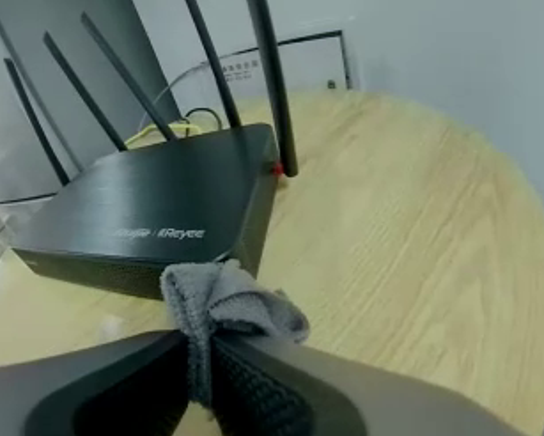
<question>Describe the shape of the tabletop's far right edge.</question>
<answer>The edge is curved and rounded.</answer>
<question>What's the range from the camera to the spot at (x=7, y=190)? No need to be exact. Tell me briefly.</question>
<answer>Estimated at 452 millimetres.</answer>
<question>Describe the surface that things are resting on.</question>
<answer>They are resting on a light, wood-grained tabletop.</answer>
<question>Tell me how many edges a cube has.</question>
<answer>Twelve edges</answer>
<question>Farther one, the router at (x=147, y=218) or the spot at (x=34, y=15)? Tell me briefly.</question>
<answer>The spot at (x=34, y=15), I'd say.</answer>
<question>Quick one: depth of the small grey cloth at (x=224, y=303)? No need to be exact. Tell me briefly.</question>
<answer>It's roughly 103 millimetres from the lens.</answer>
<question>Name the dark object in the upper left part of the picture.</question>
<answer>It is a black router with several antennas.</answer>
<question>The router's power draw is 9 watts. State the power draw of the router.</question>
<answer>The router's power draw is 9 watts.</answer>
